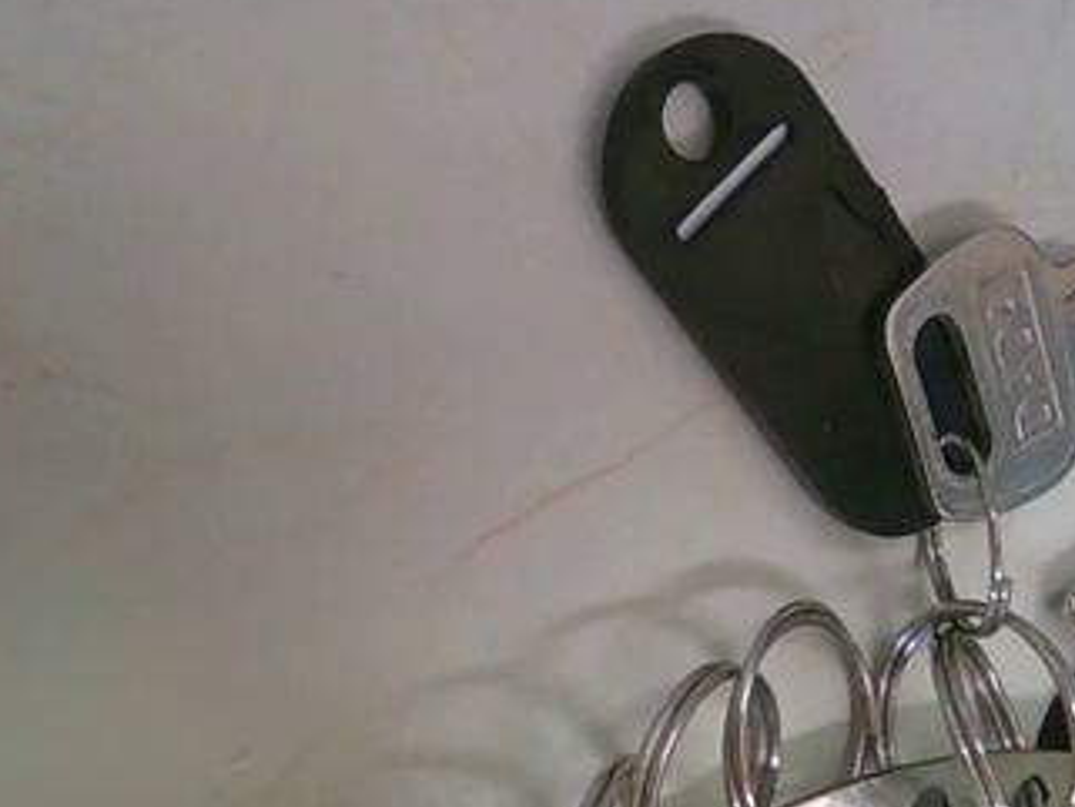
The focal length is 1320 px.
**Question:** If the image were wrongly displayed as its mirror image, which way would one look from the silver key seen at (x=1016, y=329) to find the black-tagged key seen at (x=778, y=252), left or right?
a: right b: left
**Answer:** a

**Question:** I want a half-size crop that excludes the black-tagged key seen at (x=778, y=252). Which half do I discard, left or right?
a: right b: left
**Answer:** a

